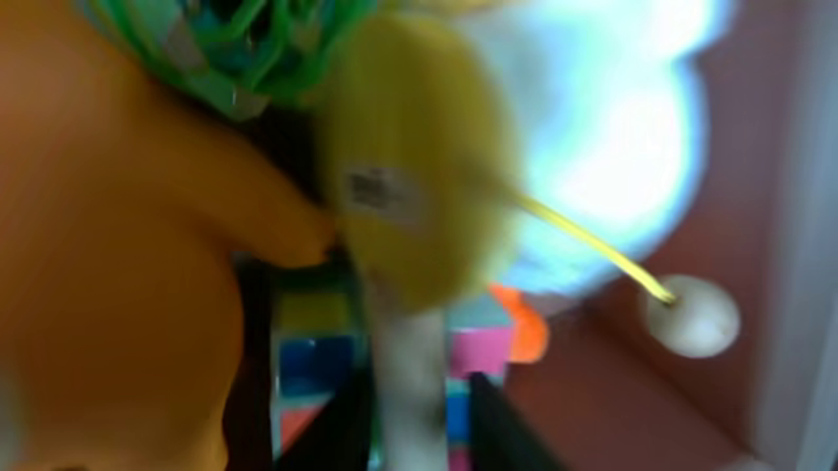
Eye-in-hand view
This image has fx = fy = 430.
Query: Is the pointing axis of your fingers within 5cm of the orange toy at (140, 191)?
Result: No.
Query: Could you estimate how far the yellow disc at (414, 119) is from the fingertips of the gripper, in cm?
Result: Roughly 5.8cm.
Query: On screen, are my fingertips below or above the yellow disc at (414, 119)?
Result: Below.
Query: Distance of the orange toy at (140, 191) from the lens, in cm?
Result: Roughly 7.8cm.
